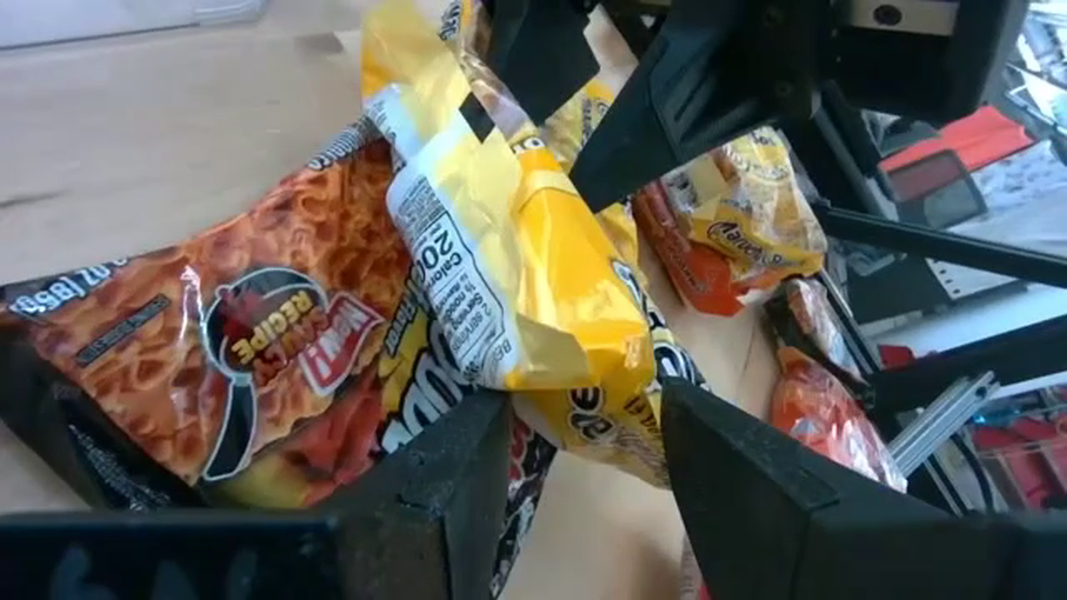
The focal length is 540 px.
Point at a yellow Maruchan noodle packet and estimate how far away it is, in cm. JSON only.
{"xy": [520, 280], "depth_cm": 9.8}
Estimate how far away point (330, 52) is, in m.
0.205
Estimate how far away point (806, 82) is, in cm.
14.2
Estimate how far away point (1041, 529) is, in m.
0.035
